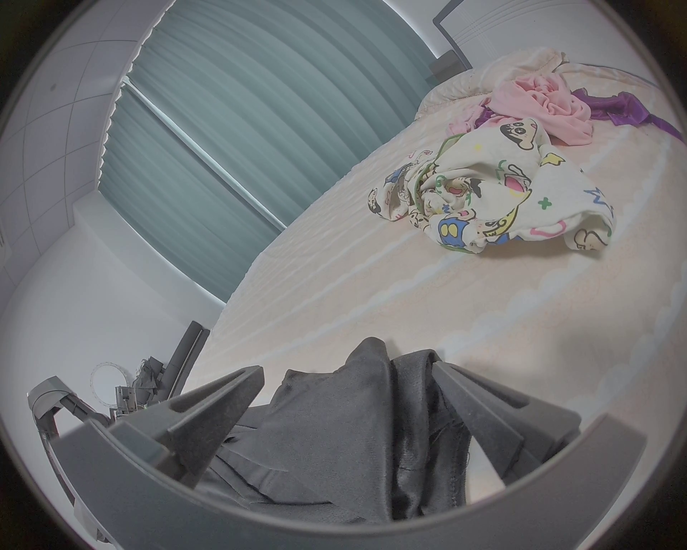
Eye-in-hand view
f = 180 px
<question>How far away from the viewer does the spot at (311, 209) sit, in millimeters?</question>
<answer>roughly 1016 millimeters</answer>
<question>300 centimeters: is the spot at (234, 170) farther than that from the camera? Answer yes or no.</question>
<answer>no</answer>
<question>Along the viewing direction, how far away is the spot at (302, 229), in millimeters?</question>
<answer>roughly 775 millimeters</answer>
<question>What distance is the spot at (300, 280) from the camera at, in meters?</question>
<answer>roughly 0.403 meters</answer>
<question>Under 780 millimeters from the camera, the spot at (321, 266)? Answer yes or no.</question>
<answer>yes</answer>
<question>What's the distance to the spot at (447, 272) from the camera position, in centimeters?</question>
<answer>roughly 15.7 centimeters</answer>
